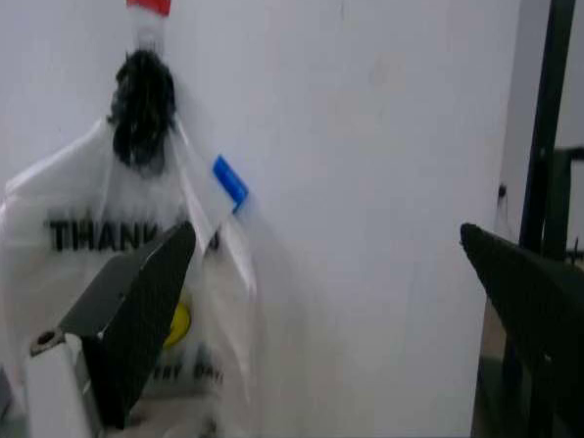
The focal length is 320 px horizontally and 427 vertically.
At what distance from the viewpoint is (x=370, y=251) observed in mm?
466

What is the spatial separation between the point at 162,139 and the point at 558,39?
82.3cm

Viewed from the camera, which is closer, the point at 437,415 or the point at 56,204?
the point at 56,204

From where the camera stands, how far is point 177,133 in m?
0.403

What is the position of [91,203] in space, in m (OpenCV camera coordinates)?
(-0.257, -0.015, 0.406)

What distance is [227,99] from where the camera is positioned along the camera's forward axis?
43.8cm

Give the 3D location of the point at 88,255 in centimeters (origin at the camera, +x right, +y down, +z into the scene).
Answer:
(-26.5, 3.5, 41.1)

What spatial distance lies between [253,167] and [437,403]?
15.65 inches

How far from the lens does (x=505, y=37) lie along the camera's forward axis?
0.434m

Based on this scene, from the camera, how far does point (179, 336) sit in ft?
1.406

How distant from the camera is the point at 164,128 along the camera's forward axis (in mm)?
402

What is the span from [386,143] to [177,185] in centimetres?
28.9

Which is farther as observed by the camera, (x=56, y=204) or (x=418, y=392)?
(x=418, y=392)

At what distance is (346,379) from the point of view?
0.487 meters

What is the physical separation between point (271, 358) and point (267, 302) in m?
0.067

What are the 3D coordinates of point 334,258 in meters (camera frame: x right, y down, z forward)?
(0.062, 0.043, 0.465)

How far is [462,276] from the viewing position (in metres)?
0.473

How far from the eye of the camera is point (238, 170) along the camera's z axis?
17.66 inches

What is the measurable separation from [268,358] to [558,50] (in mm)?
785

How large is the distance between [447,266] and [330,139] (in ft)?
0.736
